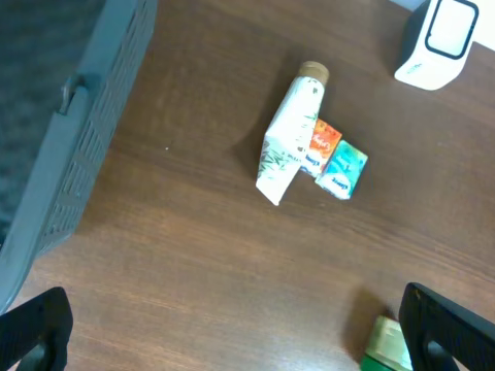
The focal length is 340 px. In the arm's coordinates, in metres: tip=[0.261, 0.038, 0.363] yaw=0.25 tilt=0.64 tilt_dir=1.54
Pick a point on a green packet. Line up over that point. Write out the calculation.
Green packet: pixel (338, 178)
Going straight down, the gripper lands at: (180, 251)
Gap right in the picture ≈ 0.221 m
Gap up in the picture ≈ 0.107 m
Picture right, in the arm's axes = (cos(yaw), sin(yaw)) = (cos(0.25), sin(0.25)) = (0.969, 0.247)
Picture up, in the arm's axes = (-sin(yaw), cos(yaw)) = (-0.247, 0.969)
Move = gap right × picture right + gap up × picture up = 0.221 × (0.969, 0.247) + 0.107 × (-0.247, 0.969) = (0.188, 0.158) m
Target = tip + move = (0.261, 0.038) + (0.188, 0.158) = (0.449, 0.196) m
Length of the move = √(0.188² + 0.158²) = 0.246 m
Lined up before the move (within 0.02 m)? 0.246 ≥ 0.02, so no
